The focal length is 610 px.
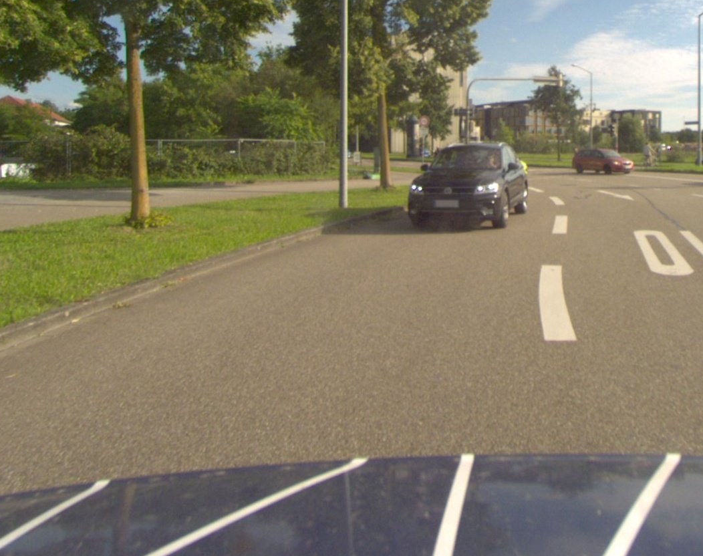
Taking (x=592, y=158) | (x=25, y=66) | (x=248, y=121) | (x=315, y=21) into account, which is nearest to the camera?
(x=25, y=66)

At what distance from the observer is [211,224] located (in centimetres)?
1276

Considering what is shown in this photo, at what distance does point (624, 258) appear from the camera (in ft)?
27.9

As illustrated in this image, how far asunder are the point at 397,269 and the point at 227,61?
7100 mm

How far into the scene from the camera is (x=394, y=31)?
20157mm

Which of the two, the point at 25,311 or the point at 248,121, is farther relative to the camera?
the point at 248,121

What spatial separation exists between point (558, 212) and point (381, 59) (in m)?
7.92

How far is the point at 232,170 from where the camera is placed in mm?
30307

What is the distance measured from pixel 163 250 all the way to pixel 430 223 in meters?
4.34

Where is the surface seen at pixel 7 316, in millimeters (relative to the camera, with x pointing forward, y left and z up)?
(6774, 3179, -272)

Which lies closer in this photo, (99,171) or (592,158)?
(99,171)

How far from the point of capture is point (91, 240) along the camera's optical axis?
1086 centimetres

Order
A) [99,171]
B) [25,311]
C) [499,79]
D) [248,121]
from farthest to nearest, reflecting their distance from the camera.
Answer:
[248,121] > [499,79] > [99,171] > [25,311]

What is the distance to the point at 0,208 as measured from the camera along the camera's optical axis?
16.1 metres

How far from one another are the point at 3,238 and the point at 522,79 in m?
26.4

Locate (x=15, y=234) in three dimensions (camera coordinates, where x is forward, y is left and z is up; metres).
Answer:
(12.00, 5.67, 0.89)

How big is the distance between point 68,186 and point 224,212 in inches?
378

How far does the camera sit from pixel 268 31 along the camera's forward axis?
10.9 metres

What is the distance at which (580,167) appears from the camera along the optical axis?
34267mm

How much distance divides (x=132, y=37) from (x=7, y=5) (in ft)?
8.46

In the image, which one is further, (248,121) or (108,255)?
(248,121)

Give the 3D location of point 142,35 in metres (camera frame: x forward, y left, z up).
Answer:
(11.92, 3.91, 4.65)

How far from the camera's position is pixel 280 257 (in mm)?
9943
